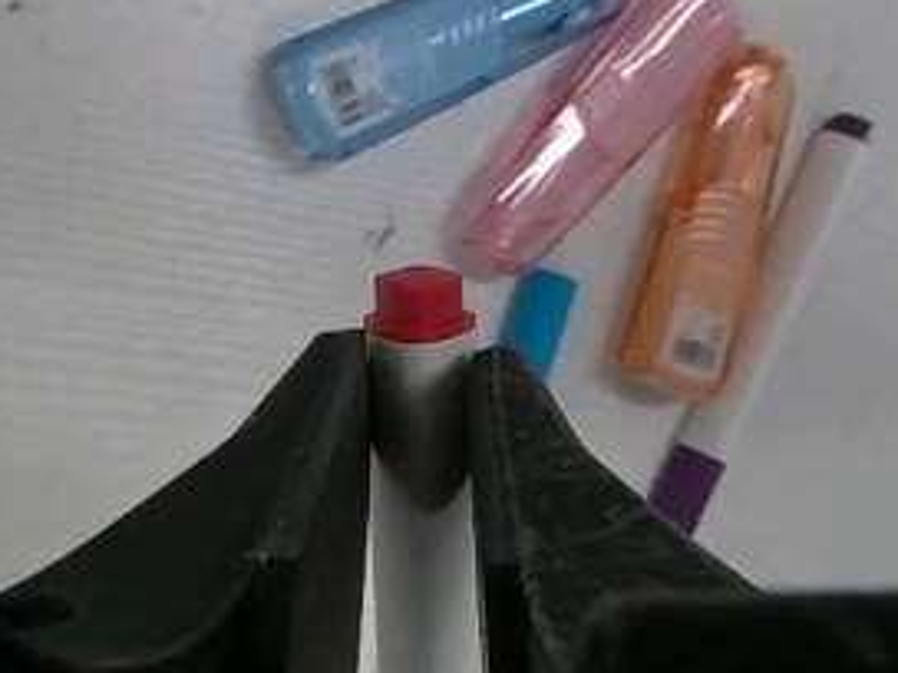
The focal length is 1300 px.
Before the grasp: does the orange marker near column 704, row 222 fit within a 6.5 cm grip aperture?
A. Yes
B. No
A
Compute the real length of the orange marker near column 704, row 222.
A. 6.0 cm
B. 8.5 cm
B
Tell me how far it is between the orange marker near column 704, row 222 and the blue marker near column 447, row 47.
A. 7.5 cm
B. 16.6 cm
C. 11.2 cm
A
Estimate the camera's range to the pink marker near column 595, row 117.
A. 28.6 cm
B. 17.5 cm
A
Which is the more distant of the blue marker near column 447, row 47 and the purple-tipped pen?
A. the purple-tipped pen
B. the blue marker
A
